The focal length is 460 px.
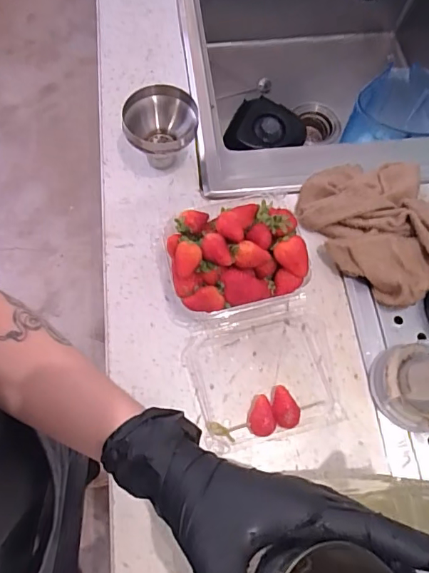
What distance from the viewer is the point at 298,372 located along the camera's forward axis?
0.495 m

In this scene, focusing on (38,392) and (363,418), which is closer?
(38,392)

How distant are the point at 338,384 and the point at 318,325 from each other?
0.061 m

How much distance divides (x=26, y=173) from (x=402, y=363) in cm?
126.9

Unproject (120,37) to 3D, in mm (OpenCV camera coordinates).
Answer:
(-133, -353, 616)

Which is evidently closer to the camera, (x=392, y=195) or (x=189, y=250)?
(x=189, y=250)

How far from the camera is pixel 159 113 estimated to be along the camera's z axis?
53.2 centimetres

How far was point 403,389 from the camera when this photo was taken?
18.36 inches

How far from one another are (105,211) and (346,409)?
0.337m

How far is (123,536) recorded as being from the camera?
1.447 ft

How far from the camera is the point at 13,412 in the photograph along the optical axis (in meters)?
0.334

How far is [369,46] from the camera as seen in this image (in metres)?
0.987

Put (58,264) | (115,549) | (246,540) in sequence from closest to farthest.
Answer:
(246,540) → (115,549) → (58,264)

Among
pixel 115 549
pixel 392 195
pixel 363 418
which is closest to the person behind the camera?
pixel 115 549

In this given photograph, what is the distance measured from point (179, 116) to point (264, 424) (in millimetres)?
344

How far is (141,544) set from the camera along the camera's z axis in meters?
0.440

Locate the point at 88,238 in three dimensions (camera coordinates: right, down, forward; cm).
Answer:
(-38.6, -14.8, 138.7)

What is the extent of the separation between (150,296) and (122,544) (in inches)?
9.09

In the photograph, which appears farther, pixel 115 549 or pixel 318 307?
pixel 318 307

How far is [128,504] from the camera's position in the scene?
449 millimetres

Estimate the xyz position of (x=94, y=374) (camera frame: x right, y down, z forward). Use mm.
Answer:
(-86, 61, 333)

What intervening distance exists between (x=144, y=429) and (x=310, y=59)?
0.935m

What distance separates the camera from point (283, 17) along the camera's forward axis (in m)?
1.155
